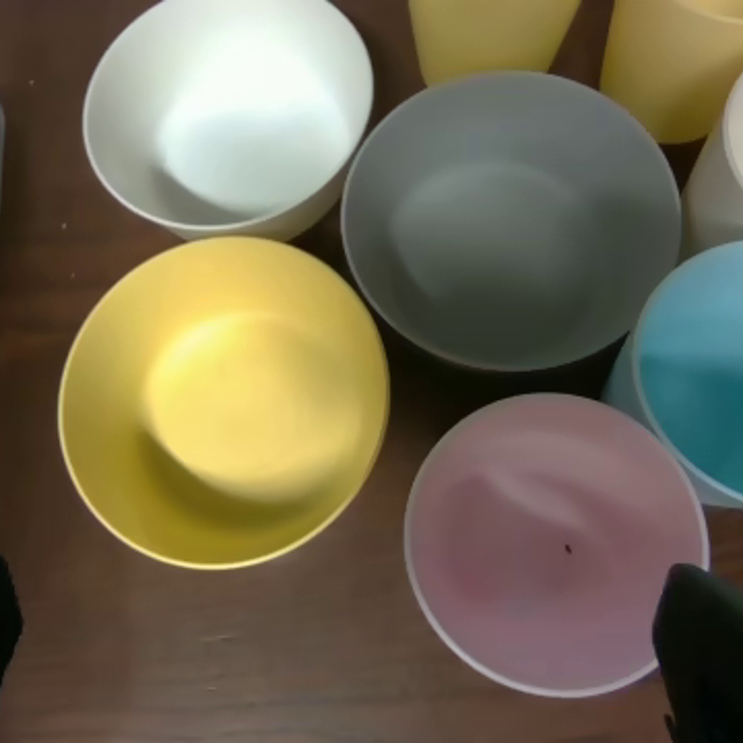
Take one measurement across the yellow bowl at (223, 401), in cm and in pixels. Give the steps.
True size: about 11.7 cm
Opposite edges: (104, 523), (343, 283)
Size in pixels = sqrt((343 - 104)^2 + (523 - 283)^2) = 339 px
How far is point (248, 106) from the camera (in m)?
0.317
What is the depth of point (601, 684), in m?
0.162
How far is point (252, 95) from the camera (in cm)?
31.6
